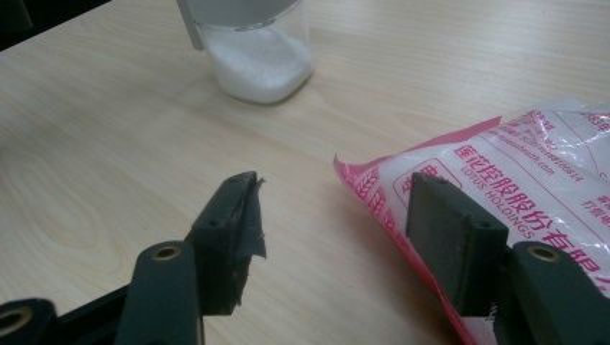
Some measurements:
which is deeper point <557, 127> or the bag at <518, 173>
point <557, 127>
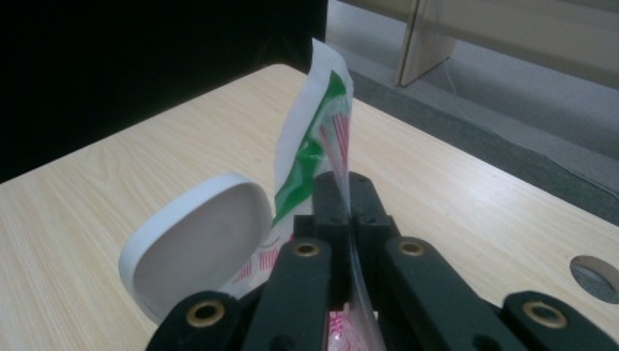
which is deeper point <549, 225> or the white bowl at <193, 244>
point <549, 225>
